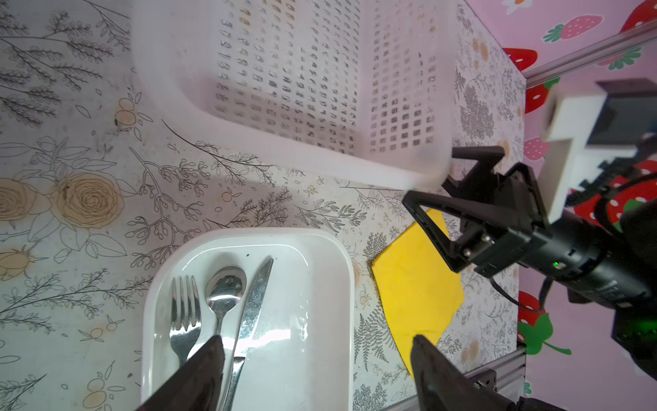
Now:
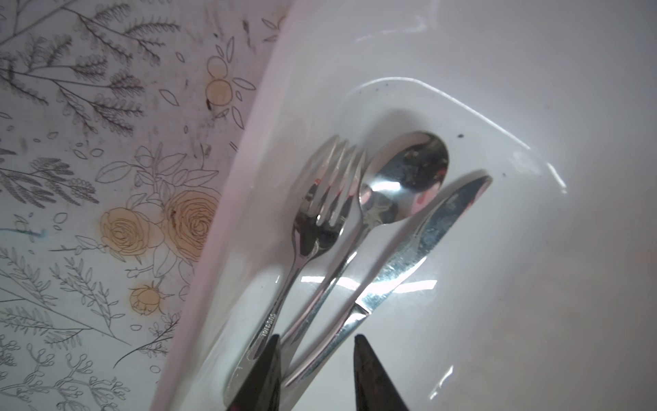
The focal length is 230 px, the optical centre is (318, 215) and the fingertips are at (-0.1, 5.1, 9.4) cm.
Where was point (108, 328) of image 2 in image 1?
out of view
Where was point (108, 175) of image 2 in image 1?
[2, 151]
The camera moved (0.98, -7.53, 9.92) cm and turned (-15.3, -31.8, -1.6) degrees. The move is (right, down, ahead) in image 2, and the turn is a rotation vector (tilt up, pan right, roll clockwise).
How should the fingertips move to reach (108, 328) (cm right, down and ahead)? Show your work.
In image 1: out of view, so can't triangulate
Depth by eye ≈ 14.2 cm
Right of the camera ≈ -13.1 cm
Down from the camera ≈ 6.5 cm
Offset = (right, down, depth) - fingertips = (-13.1, 6.5, 14.2) - (-0.1, 5.1, 9.4) = (-13.0, 1.4, 4.8) cm
Between the fingers? no
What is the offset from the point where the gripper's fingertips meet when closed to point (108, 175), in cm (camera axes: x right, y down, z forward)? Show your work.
In image 1: (2, 151)
Lens distortion: small
With the camera's turn undone = (2, 151) rotated by (15.3, 31.8, 1.6) degrees = (214, 113)
Parallax in x = 214 - 108 = 106 px
Pixels from centre = 214 - 318 = -104 px
Depth = (focal length × move right - pixels from centre × move ahead) / parallax = (230 × 0.98 - (-104) × 9.92) / 106 = (225.4 - (-1031.68)) / 106 = 1257.08 / 106 = 11.9 cm
Right of the camera = (x - centre x) × depth / focal length = (108 - 318) × 11.9 / 230 = -10.9 cm
Down from the camera = (y - centre y) × depth / focal length = (175 - 215) × 11.9 / 230 = -2.1 cm
Offset = (right, down, depth) - fingertips = (-10.9, -2.1, 11.9) - (-0.1, 5.1, 9.4) = (-10.8, -7.2, 2.5) cm
Between the fingers? no
